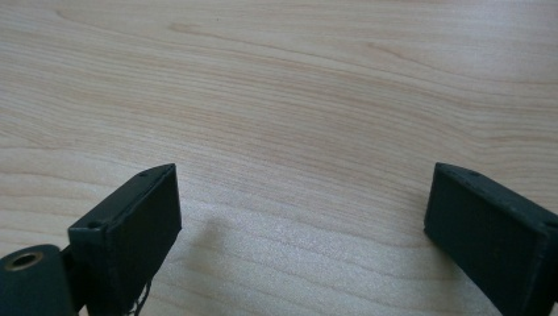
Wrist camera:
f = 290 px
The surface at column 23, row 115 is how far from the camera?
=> 147 millimeters
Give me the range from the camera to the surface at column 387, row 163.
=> 112 millimeters
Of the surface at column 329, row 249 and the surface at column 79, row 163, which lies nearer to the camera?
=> the surface at column 329, row 249
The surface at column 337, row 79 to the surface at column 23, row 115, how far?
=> 162 millimeters
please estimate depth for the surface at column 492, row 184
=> 69 millimeters
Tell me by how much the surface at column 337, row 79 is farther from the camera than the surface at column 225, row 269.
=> 38 millimeters
